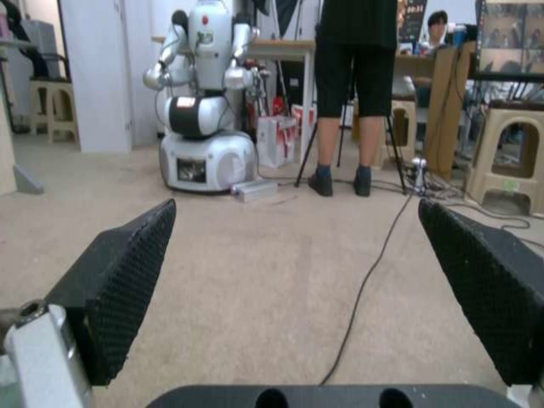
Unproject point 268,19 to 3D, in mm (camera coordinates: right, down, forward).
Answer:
(-67, -1395, 2803)

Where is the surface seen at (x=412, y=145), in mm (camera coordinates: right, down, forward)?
(1091, -337, 2194)

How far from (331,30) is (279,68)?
1886mm

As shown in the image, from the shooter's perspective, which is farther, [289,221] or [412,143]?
[412,143]

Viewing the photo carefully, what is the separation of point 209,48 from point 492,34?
1.564m

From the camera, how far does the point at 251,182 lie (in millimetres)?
1583

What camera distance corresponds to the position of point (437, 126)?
7.063 feet

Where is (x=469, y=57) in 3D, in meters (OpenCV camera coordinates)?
(1.303, -0.729, 1.847)

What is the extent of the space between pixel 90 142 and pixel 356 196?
6.797 ft

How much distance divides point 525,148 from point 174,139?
2.015 meters

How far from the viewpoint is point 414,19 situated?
238.3 cm

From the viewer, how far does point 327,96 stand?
62.92 inches

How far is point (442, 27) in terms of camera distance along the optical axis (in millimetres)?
2835

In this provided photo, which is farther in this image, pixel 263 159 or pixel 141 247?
pixel 263 159

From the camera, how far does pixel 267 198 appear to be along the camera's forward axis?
1.512 metres

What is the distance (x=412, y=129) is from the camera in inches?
86.04

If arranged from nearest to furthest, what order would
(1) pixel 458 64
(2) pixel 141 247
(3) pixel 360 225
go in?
(2) pixel 141 247 < (3) pixel 360 225 < (1) pixel 458 64

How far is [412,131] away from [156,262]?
2.419 meters

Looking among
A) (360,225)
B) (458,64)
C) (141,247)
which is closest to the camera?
(141,247)

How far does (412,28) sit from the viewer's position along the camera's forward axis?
94.62 inches

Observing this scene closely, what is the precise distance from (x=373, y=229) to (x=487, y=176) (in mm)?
935

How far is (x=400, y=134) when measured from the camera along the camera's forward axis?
2278 mm

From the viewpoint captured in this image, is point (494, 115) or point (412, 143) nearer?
point (494, 115)
